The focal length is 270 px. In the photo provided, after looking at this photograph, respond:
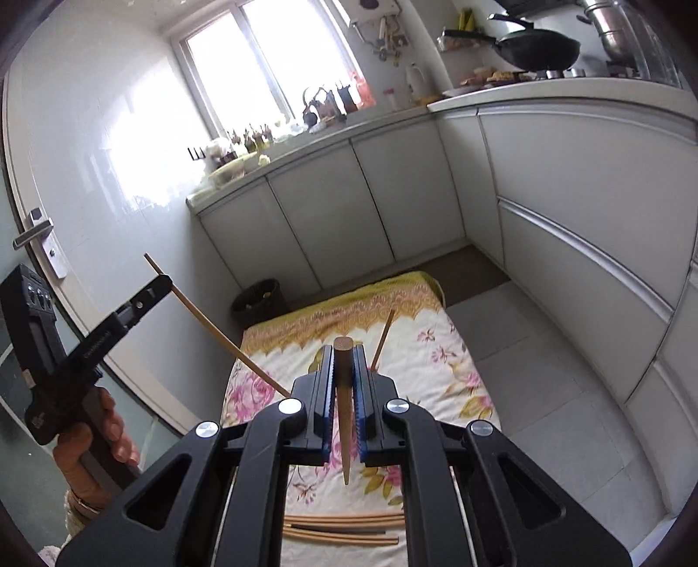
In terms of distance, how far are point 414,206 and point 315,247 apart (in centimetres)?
51.2

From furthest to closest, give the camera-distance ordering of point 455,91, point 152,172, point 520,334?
point 455,91 → point 152,172 → point 520,334

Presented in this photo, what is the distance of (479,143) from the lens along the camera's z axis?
0.746m

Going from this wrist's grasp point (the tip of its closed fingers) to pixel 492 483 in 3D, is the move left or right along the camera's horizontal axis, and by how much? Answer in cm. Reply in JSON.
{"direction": "right", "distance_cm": 3.5}

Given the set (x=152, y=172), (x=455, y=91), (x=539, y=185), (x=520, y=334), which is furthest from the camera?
(x=455, y=91)

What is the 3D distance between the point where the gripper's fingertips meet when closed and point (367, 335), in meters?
0.538

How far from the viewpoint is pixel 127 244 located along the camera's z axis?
67.2 cm

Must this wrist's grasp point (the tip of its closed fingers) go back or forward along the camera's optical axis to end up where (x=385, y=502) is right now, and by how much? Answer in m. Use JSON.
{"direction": "forward", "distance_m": 0.186}

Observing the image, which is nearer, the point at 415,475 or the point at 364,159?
the point at 415,475

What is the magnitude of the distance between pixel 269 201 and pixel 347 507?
45.67 inches

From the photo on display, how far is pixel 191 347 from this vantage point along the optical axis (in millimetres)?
852

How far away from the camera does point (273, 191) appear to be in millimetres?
1123

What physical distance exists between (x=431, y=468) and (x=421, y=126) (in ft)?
4.133

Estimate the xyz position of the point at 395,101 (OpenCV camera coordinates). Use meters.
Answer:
(0.309, -1.141, 1.327)

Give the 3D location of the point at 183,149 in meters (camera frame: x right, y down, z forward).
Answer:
(-0.887, -0.769, 1.146)

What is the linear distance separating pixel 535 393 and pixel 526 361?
0.127 m

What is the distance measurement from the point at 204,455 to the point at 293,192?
119.4 centimetres

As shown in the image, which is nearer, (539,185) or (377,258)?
(539,185)

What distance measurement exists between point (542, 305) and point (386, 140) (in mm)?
912

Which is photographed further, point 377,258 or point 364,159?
point 377,258

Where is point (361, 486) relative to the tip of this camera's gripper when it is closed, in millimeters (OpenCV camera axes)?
(26, 285, 225)

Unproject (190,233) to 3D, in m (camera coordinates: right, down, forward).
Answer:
(-0.701, -0.251, 1.065)

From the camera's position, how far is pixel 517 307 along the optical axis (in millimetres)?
894

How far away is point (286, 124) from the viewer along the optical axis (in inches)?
58.27

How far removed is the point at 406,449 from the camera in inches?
2.47

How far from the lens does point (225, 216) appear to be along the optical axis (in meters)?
1.162

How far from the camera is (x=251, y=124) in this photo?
4.819ft
